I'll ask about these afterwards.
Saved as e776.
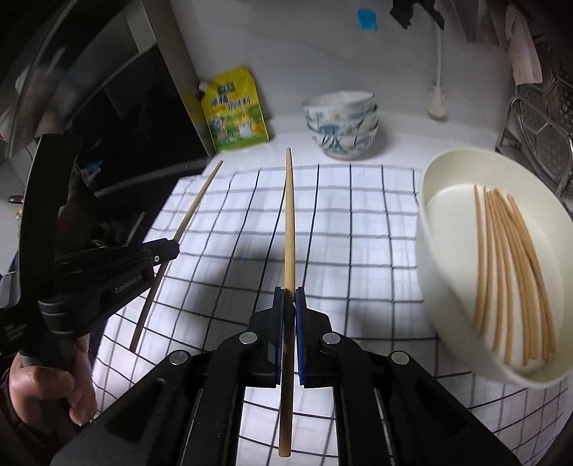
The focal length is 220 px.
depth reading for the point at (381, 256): 0.226 meters
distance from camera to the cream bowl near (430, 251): 0.136 meters
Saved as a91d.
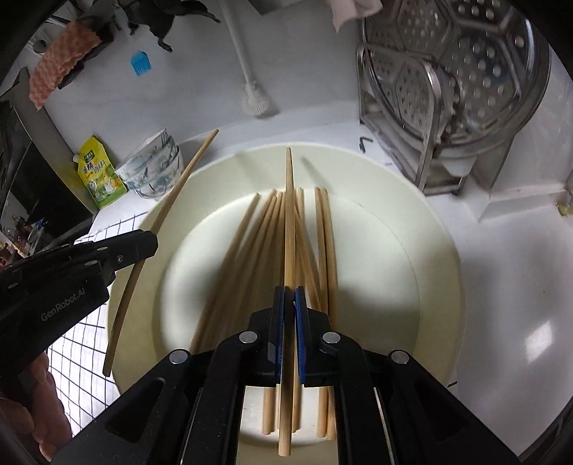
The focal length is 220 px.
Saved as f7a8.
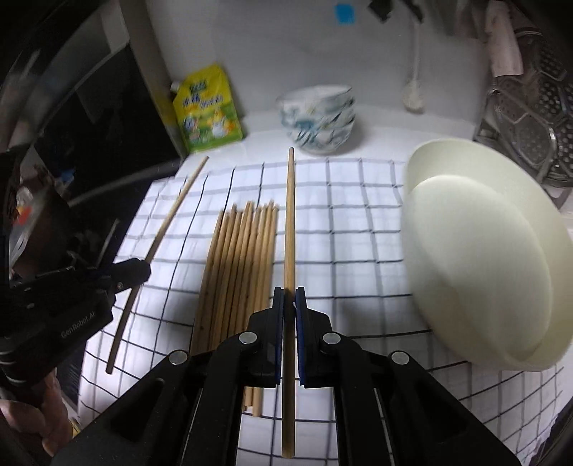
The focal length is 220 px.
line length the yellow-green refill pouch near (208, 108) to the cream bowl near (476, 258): 0.493 meters
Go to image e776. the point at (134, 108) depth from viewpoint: 0.319 meters
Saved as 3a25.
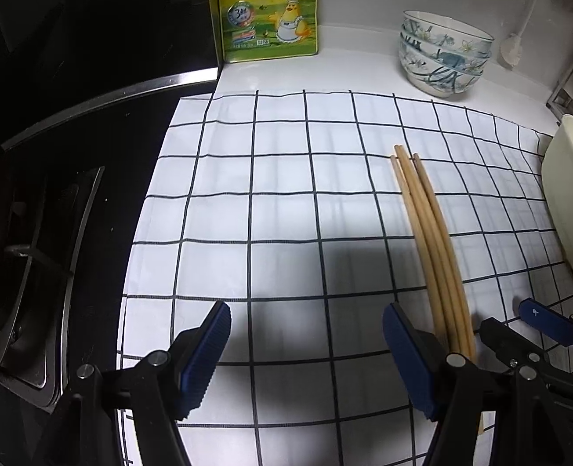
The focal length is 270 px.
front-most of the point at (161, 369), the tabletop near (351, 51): The point at (161, 369)
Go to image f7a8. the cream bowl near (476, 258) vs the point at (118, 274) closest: The point at (118, 274)
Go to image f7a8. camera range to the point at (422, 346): 0.161 meters
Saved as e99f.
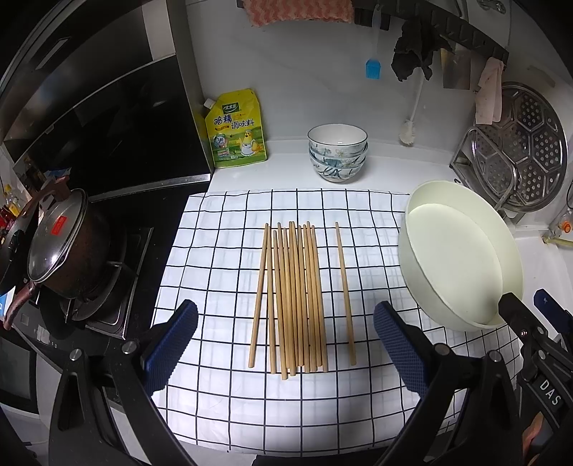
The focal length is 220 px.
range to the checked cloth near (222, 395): 0.232 meters
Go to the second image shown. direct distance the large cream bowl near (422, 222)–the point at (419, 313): 0.073 meters
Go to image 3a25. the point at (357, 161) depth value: 0.212 meters
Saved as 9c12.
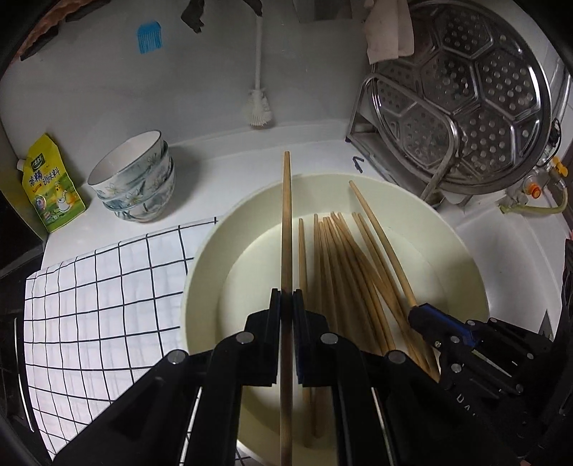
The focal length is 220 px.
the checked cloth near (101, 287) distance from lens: 0.208 meters
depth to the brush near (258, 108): 0.298 meters
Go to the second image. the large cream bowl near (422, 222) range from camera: 0.147 meters
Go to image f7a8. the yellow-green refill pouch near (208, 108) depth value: 0.354 meters
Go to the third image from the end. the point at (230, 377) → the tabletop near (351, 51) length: 0.415 meters
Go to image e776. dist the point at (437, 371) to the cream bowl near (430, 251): 0.119 meters
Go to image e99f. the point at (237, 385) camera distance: 0.241 meters
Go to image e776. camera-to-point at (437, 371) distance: 0.144 meters
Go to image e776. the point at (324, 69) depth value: 0.308 meters
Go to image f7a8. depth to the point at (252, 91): 0.351 meters
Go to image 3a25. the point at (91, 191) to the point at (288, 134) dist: 0.195 meters
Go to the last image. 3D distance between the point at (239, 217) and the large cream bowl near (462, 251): 0.243 meters
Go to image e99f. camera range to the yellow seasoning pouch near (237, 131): 0.438 meters
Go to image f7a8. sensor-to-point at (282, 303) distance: 0.107 meters
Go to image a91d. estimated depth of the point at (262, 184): 0.248 meters
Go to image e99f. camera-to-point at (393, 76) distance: 0.332 meters
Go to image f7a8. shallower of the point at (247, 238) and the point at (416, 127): The point at (247, 238)
